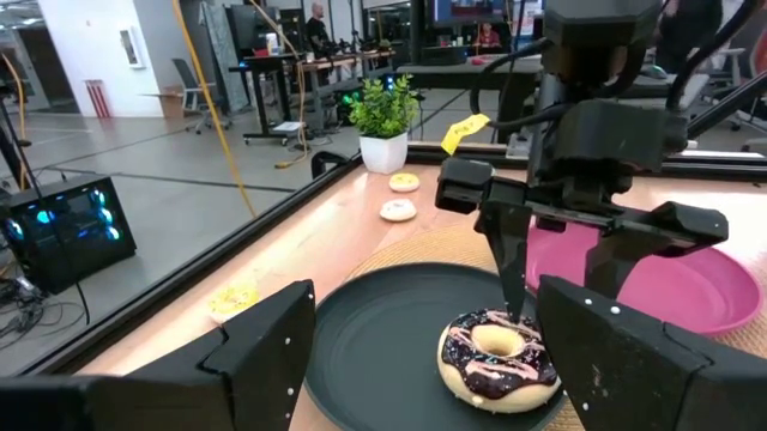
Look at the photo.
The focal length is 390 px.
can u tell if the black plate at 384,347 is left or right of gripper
Left!
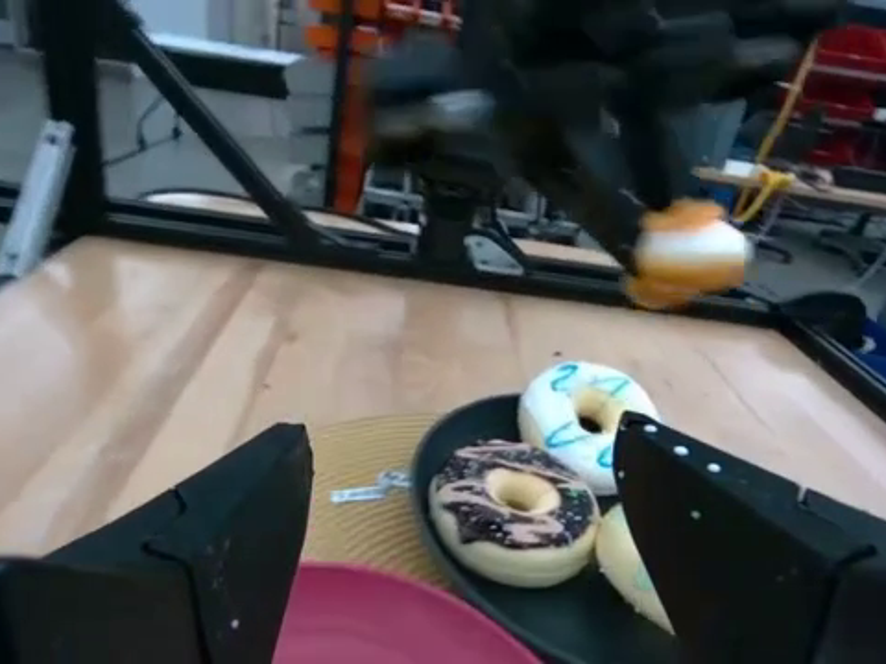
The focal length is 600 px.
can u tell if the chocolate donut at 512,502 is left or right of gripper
Right!
